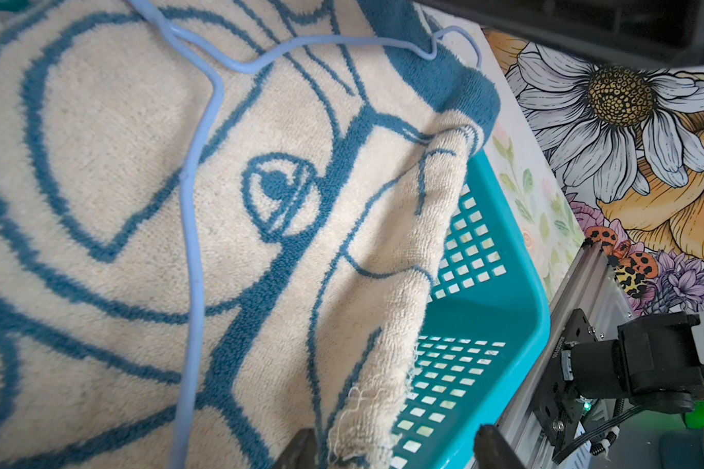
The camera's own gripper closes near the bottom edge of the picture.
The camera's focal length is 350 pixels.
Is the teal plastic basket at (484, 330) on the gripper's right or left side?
right
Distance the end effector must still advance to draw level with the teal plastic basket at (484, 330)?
approximately 0.142 m
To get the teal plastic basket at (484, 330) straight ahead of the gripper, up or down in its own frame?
down
